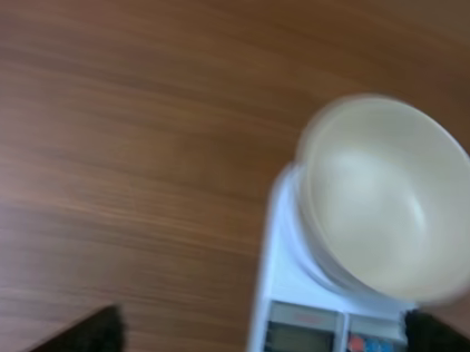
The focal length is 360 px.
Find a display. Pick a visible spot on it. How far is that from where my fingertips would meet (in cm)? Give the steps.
Where the fingertips would meet: at (269, 329), depth ≈ 9.5 cm
Display: at (292, 340), depth ≈ 30.0 cm
Forward = object depth − fingertip depth = 30.0 − 9.5 = 20.5 cm
Right of the fingertips ≈ 1.7 cm
Down from the fingertips ≈ 8.1 cm
Straight-line distance = √(forward² + right² + down²) = √(20.5² + 1.7² + 8.1²) = 22.1 cm
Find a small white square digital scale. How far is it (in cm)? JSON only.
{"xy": [327, 341], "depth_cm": 30.7}
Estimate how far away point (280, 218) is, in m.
0.334
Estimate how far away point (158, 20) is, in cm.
40.5
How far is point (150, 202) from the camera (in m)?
0.328
